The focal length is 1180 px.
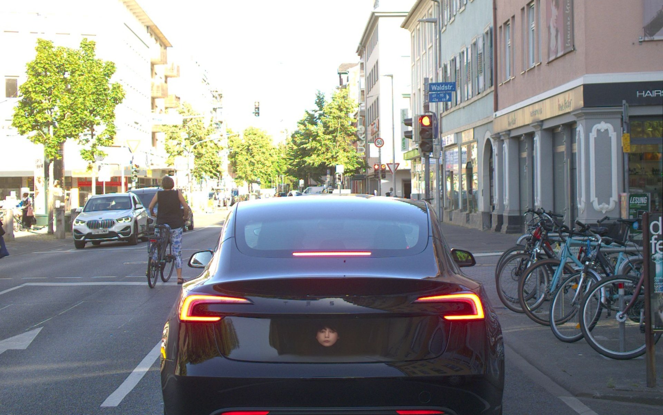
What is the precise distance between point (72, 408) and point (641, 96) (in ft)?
68.7

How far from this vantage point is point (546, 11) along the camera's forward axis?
3276 cm

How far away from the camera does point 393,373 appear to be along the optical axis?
5.66 m

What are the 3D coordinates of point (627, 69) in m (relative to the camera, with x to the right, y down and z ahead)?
(6.82, -3.03, 27.01)

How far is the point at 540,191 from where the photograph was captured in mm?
35055

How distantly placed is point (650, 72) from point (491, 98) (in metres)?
16.2

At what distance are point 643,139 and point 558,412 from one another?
20203 mm

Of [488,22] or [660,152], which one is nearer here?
[660,152]

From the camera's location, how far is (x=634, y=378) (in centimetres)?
927

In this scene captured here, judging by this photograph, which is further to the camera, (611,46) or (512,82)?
(512,82)

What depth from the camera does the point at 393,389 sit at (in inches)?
223

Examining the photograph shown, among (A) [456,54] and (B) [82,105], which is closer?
(B) [82,105]

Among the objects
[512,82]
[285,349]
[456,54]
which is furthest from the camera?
[456,54]

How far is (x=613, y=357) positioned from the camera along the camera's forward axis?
10006 mm

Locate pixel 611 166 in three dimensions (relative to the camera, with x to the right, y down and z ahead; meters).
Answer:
(6.44, -0.83, 27.06)

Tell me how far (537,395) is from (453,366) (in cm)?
320

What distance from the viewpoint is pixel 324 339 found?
5.72 m

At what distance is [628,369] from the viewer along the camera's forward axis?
980 cm

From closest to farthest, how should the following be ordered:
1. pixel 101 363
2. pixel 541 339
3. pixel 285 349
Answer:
1. pixel 285 349
2. pixel 101 363
3. pixel 541 339

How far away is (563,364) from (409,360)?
4661 mm

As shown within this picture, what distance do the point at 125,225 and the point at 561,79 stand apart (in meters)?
13.1

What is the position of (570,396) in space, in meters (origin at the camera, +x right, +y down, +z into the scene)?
(1.78, 1.41, 8.73)

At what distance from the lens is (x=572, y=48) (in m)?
29.6
